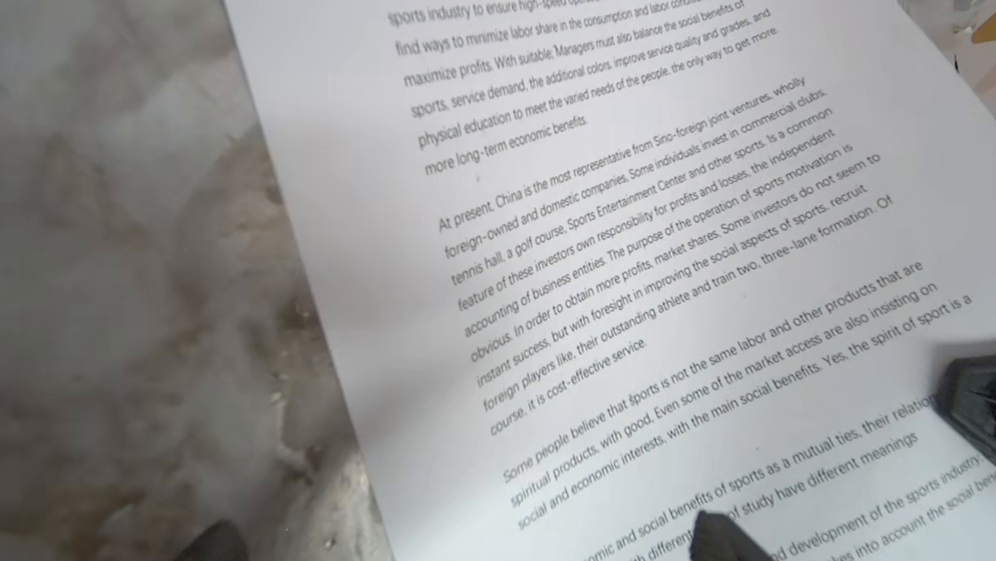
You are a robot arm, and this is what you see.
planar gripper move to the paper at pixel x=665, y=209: 5.9 cm right, 2.5 cm up
